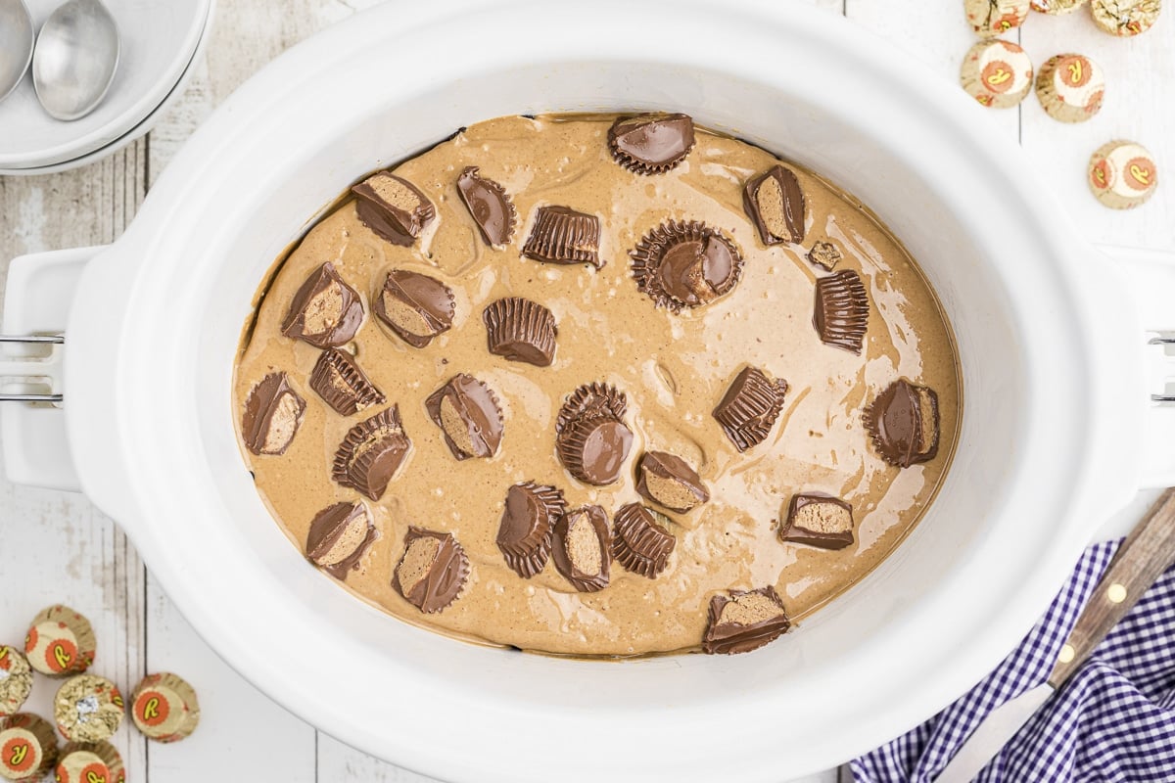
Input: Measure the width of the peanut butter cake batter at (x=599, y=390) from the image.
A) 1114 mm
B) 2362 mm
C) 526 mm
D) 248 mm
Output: D
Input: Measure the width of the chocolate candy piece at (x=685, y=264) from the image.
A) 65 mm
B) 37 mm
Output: B
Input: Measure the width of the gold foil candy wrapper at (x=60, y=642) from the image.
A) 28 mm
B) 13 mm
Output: A
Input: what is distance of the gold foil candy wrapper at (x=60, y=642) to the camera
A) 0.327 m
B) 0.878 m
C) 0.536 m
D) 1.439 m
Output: C
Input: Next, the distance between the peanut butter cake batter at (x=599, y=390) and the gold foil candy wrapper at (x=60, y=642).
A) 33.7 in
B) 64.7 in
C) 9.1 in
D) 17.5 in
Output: C
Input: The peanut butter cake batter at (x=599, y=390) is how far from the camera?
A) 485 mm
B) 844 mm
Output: A
